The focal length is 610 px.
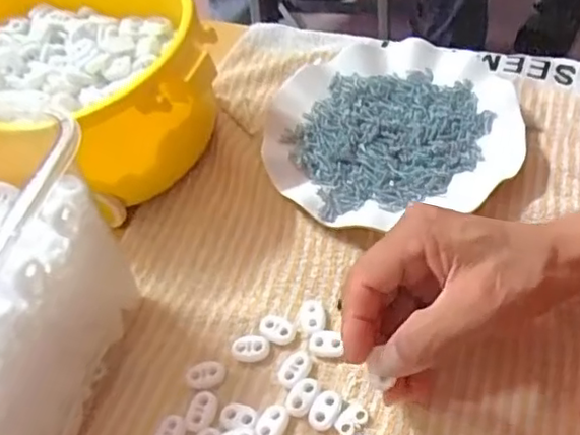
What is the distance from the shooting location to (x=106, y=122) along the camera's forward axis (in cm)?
39.6

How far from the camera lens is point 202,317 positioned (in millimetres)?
401

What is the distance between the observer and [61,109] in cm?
46.7

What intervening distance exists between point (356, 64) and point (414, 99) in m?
0.063

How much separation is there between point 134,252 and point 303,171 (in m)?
0.127

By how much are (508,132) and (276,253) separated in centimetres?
18.5

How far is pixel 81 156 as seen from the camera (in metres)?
0.410

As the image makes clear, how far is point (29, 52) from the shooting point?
50.7cm

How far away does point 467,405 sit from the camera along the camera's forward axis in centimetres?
32.5

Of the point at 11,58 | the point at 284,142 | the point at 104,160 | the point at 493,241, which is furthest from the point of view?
the point at 11,58

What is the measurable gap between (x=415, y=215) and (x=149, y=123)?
0.190 m

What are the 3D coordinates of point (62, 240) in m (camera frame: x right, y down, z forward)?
(-0.108, 0.012, 0.328)

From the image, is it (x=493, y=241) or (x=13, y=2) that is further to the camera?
(x=13, y=2)

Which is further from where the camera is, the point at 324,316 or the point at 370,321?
the point at 324,316

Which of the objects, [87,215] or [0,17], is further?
[0,17]

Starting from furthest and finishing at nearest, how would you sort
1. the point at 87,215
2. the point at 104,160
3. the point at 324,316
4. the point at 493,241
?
the point at 104,160
the point at 324,316
the point at 87,215
the point at 493,241

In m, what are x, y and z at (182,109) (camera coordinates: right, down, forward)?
(-0.066, -0.069, 0.421)

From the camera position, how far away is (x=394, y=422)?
33.1 centimetres

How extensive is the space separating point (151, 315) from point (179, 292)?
0.071ft

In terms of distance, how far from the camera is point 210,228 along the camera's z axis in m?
0.450

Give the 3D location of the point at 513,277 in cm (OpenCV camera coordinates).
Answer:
(10.3, 2.8, 27.0)

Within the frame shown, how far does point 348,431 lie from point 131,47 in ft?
1.033

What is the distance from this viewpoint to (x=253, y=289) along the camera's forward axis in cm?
40.8
